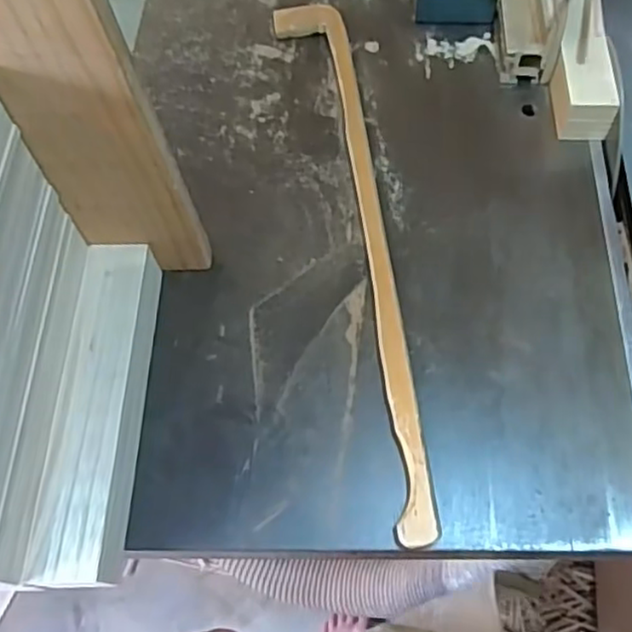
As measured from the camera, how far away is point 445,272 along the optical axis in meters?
0.70

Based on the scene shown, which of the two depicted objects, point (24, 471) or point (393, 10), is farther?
point (393, 10)

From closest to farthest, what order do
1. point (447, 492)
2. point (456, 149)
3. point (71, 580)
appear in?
point (71, 580) → point (447, 492) → point (456, 149)

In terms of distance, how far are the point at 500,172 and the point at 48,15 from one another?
0.51 m

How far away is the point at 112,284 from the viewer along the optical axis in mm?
652

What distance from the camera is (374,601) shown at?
1263mm

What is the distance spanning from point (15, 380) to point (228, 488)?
0.674ft

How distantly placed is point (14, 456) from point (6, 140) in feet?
0.78

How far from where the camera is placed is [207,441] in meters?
0.64

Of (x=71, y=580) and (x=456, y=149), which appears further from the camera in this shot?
(x=456, y=149)

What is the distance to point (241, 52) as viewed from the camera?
870mm

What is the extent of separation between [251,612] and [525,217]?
1.08 m

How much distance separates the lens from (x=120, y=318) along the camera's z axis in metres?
0.64

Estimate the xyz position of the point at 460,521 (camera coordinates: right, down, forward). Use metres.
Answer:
(0.132, 0.185, 0.585)

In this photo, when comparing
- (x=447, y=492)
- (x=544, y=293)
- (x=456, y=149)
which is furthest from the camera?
(x=456, y=149)

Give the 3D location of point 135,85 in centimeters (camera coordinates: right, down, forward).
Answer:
(-13.0, -16.9, 49.2)

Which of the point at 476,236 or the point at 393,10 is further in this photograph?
the point at 393,10

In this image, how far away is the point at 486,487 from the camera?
597 mm

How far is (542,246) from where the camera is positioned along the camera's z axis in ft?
2.31

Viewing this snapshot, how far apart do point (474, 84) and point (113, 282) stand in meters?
0.51

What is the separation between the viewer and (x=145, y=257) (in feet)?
2.16

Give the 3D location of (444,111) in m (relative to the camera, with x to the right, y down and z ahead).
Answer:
(0.163, -0.258, 0.804)

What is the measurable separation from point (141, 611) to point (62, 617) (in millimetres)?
159
